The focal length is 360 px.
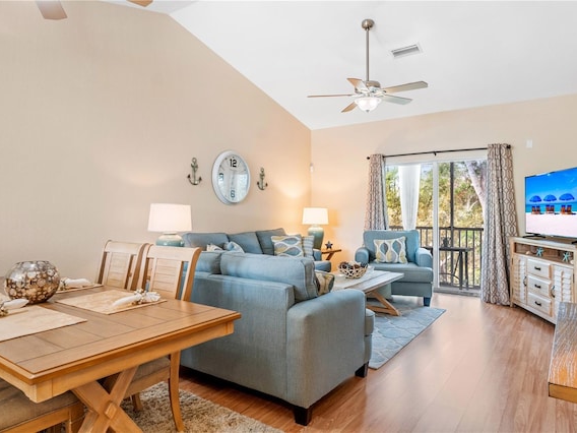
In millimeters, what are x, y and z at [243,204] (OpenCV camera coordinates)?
(-657, -170, 5258)

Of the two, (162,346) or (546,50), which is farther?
(546,50)

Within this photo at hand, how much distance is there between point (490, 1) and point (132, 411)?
4336 millimetres

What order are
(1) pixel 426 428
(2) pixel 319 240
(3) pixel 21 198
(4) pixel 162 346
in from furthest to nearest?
1. (2) pixel 319 240
2. (3) pixel 21 198
3. (1) pixel 426 428
4. (4) pixel 162 346

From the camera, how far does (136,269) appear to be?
234 cm

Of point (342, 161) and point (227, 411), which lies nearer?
point (227, 411)

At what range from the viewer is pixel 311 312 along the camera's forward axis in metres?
2.10

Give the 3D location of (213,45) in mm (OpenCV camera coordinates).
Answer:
(-955, -2190, 4629)

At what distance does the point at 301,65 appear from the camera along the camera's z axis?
4746 millimetres

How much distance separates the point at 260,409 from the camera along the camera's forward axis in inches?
89.7

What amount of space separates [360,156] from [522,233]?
2.67 m

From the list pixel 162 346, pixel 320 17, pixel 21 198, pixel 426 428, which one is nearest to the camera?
pixel 162 346

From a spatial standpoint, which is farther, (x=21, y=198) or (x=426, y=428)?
(x=21, y=198)

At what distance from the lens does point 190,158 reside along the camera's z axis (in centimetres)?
446

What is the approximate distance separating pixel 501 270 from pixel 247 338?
406 cm

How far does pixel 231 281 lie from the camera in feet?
7.82

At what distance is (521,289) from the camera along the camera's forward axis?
177 inches

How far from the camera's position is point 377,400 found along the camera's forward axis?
237cm

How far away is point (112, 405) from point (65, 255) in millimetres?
2244

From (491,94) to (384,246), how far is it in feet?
8.12

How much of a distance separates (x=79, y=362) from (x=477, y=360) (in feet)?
9.80

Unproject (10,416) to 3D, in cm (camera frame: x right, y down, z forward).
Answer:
(-103, 74, 133)

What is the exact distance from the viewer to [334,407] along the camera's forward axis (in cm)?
230
